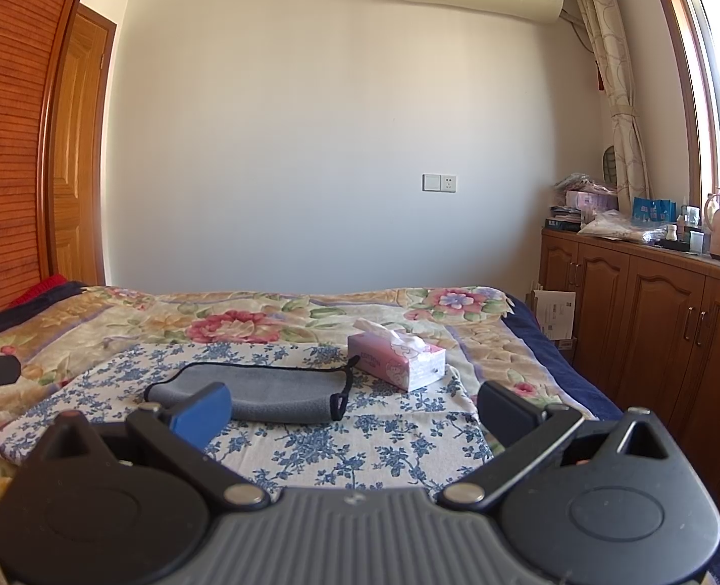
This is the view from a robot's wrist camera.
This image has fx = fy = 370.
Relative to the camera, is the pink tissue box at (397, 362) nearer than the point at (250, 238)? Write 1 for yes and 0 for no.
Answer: 1
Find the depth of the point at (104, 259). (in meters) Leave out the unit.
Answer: 1.902
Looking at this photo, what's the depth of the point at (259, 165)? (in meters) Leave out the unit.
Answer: 1.837
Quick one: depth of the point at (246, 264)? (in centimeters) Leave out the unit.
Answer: 195.7
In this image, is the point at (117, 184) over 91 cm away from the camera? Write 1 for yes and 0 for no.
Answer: 1
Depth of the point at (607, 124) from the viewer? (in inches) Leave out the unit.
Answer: 65.3
